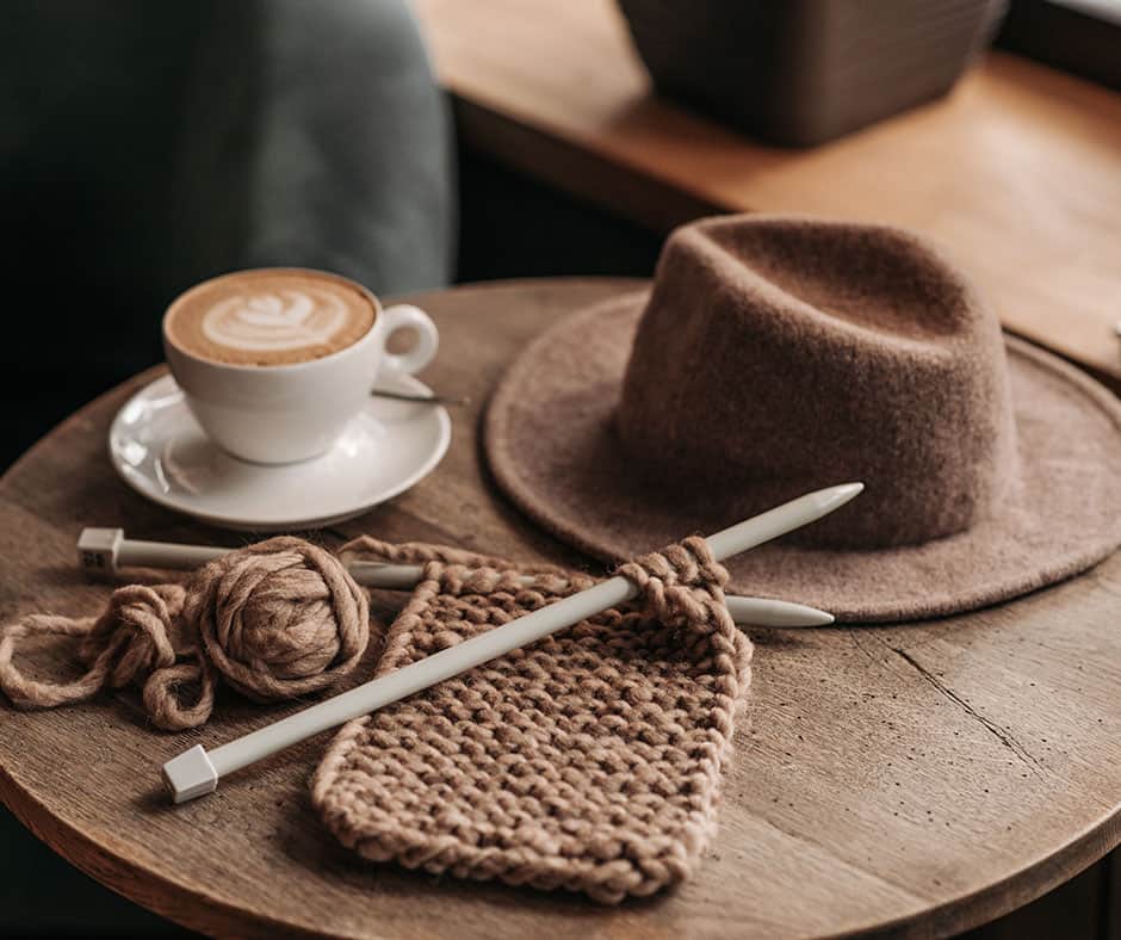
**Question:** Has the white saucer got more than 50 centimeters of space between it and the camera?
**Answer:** Yes.

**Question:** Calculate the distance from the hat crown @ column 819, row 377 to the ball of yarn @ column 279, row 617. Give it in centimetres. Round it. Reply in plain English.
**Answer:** Roughly 25 centimeters in a straight line.

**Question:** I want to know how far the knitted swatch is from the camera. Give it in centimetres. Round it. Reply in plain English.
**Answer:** Roughly 83 centimeters from the viewpoint.

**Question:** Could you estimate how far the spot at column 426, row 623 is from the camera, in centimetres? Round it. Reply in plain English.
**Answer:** Its depth is about 88 centimeters.

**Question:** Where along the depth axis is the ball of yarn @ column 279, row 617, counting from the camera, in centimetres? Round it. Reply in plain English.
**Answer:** Depth: 84 centimeters.

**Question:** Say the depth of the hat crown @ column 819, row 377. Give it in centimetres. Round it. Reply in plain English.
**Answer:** I'd say 91 centimeters.

